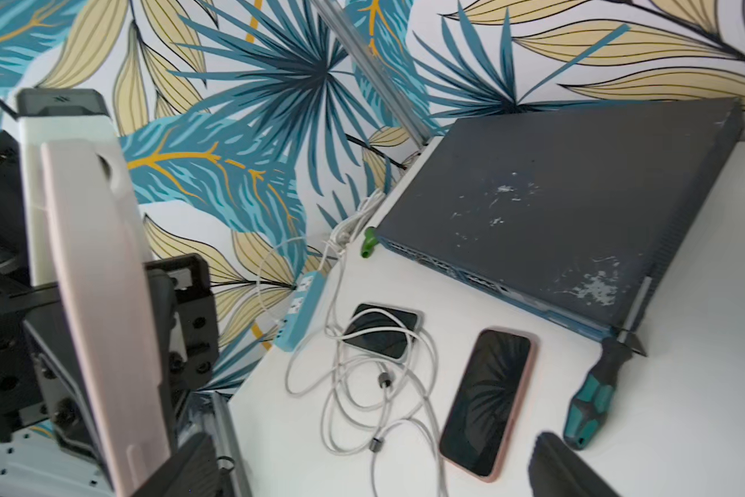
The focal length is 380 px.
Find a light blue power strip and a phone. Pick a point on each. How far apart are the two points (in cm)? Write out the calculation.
Light blue power strip: pixel (309, 286), depth ≈ 79.9 cm
Phone: pixel (499, 365), depth ≈ 44.3 cm
Gap across the image ≈ 27.9 cm
Depth gap = 79.9 − 44.3 = 35.6 cm
Straight-line distance = √(gap across the image² + depth gap²) = √(27.9² + 35.6²) = 45.2 cm
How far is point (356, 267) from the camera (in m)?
0.779
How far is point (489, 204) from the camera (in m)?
0.569
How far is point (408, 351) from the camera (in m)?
0.541
